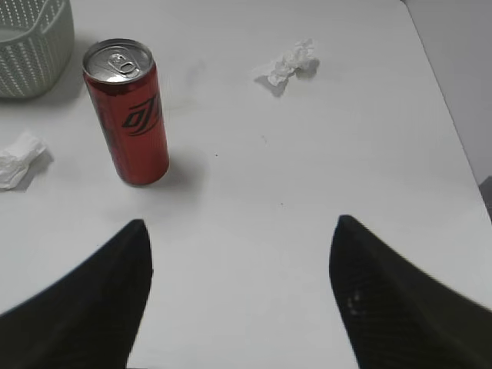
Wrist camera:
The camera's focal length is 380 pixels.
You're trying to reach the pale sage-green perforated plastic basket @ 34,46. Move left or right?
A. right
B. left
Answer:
B
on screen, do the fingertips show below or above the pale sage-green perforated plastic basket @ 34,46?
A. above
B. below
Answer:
B
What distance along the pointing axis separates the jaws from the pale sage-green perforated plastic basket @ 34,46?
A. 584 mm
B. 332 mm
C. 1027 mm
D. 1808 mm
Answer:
B
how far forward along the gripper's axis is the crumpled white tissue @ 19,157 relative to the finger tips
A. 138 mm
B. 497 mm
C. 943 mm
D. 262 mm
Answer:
D
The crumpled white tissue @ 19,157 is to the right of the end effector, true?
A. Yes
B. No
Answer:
B
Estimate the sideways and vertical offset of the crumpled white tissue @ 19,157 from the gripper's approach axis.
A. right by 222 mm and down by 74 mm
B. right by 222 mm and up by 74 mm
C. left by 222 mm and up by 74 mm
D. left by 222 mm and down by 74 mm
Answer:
D
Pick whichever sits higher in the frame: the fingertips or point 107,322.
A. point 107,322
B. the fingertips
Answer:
B
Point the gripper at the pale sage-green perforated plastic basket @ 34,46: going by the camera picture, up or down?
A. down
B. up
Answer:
B
